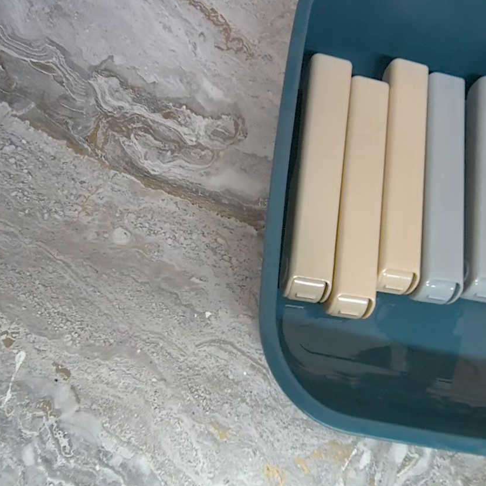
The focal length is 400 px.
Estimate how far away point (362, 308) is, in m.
0.231
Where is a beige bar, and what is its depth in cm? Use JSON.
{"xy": [364, 160], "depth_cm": 23.9}
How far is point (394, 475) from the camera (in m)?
0.253
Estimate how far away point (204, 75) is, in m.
0.270
